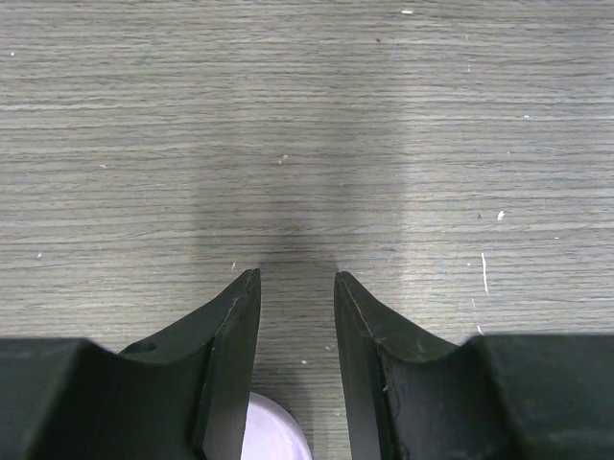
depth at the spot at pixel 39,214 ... 0.15m
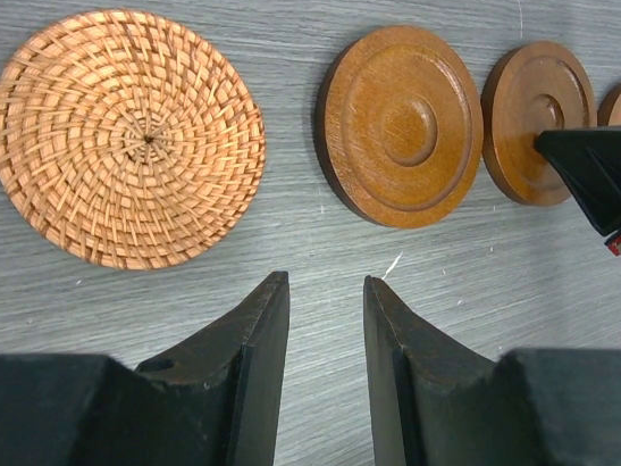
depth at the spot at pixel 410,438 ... 0.06m
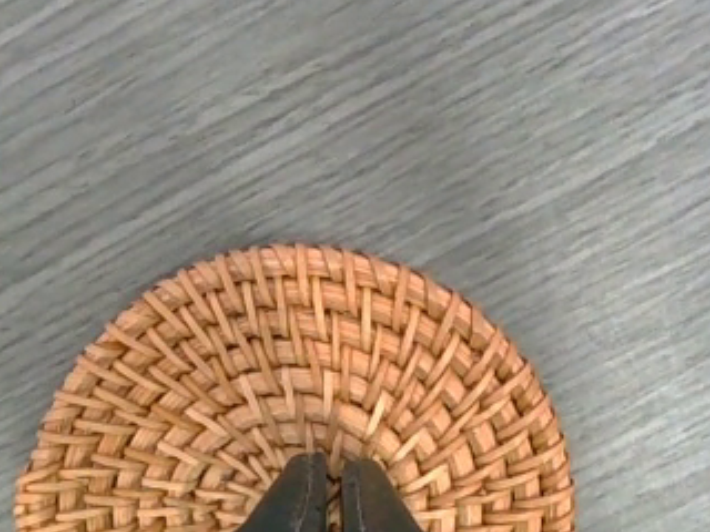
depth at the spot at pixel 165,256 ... 0.16m
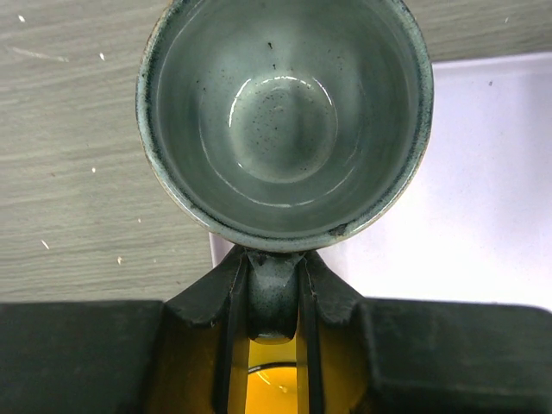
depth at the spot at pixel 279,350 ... 0.23m
